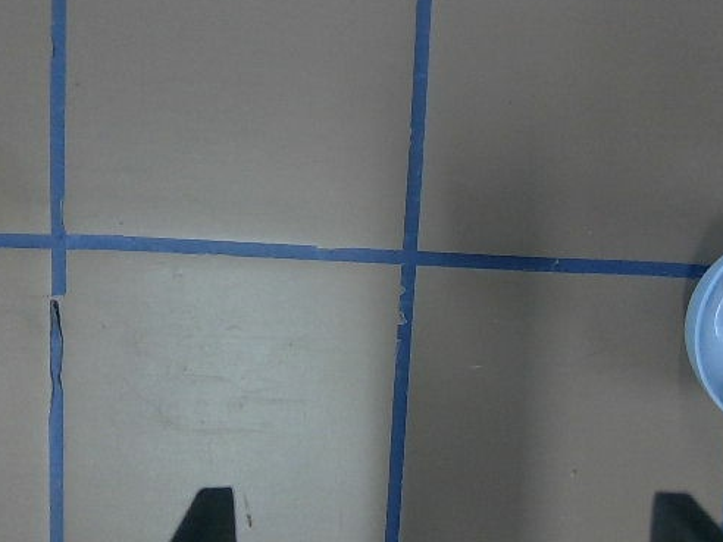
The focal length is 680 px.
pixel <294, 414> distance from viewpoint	18.8 inches
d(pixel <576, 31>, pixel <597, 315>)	7.5 inches
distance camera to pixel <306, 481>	19.0 inches
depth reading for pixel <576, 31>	17.8 inches
